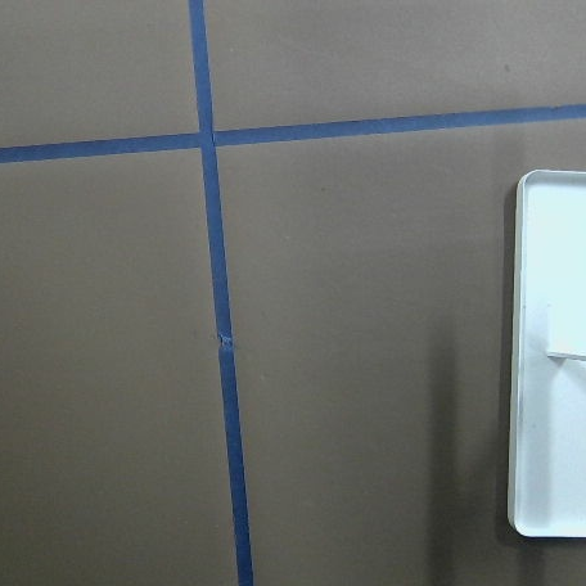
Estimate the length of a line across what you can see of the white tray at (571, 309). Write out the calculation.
Physical size ≈ 24.3 cm
Opposite edges: (569, 172), (569, 536)
Size in the image = 536 - 172 = 364 px
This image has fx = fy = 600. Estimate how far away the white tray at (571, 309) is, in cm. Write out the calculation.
Depth = focal length × physical size / size in the image = 600 × 24.3 / 364 = 40.1 cm
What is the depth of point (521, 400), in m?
0.397
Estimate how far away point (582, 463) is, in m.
0.397
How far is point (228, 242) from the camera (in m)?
0.395
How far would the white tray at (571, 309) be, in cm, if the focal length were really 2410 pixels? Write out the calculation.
Depth = focal length × physical size / size in the image = 2410 × 24.3 / 364 = 160.9 cm
